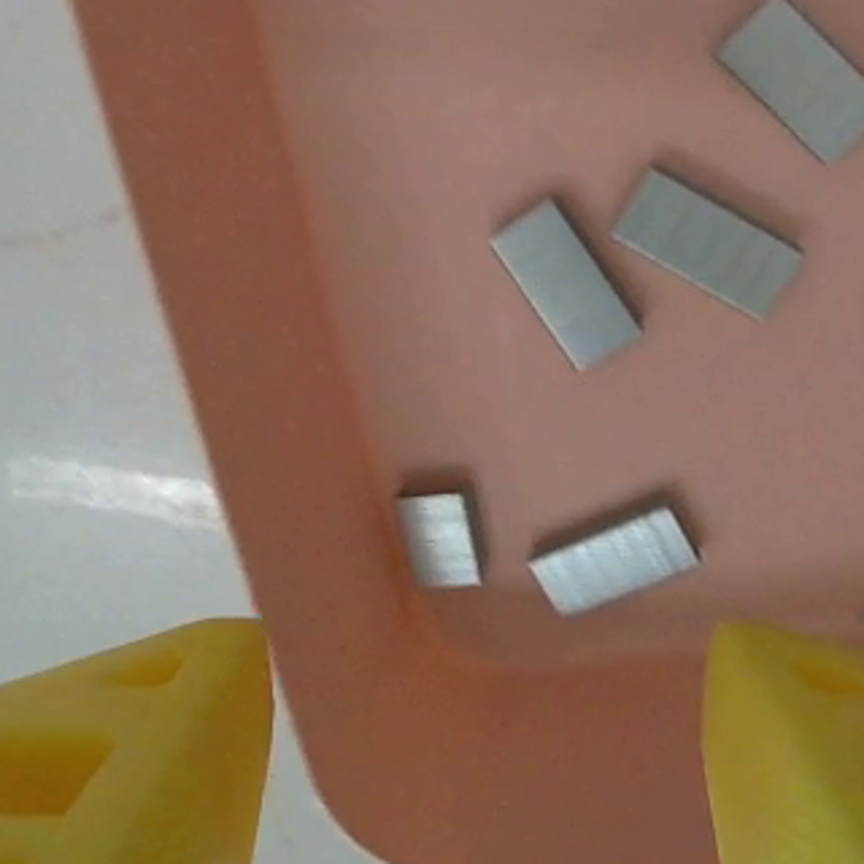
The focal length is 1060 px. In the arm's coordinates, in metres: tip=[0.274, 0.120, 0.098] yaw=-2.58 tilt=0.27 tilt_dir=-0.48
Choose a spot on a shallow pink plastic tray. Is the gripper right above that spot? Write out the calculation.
Shallow pink plastic tray: pixel (141, 176)
Spot straight below the gripper: (556, 372)
Gap right in the image ~ -0.050 m
Gap up in the image ~ 0.036 m
Image right, in the arm's axes = (cos(yaw), sin(yaw)) = (cos(-2.58), sin(-2.58)) = (-0.846, -0.533)
Image up, in the arm's axes = (-sin(yaw), cos(yaw)) = (0.533, -0.846)
Move = gap right * image right + gap up * image up = -0.050 * (-0.846, -0.533) + 0.036 * (0.533, -0.846) = (0.061, -0.004) m
Target = tip + move = (0.274, 0.120) + (0.061, -0.004) = (0.335, 0.116) m
Length of the move = sqrt(0.061**2 + (-0.004)**2) = 0.061 m
Lined up (within 0.02 m)? 0.061 >= 0.02, so no
